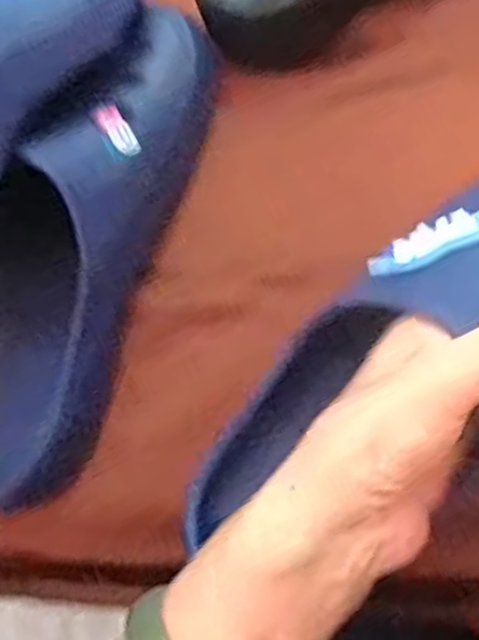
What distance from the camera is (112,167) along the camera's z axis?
0.370 m

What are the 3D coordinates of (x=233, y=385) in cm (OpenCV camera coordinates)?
(-0.2, 3.0, 41.3)

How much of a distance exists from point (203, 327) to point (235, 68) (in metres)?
0.151

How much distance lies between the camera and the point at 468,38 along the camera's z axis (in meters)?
0.432

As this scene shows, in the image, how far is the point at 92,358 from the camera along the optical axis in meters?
0.381

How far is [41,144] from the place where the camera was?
1.137 feet

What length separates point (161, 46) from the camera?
39.8 centimetres

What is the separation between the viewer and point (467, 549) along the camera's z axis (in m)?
0.367

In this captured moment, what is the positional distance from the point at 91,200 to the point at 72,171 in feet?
0.051

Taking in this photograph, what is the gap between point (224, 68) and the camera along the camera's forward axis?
1.438ft

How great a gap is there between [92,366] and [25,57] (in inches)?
5.65

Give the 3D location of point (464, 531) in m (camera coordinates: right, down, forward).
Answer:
(0.102, 0.092, 0.369)

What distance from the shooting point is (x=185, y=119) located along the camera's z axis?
406 mm

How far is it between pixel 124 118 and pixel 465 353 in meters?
0.205

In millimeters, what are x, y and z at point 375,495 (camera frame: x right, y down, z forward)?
(45, 54, 266)

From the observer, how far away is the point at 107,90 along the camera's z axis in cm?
37.1

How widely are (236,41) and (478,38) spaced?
0.474ft
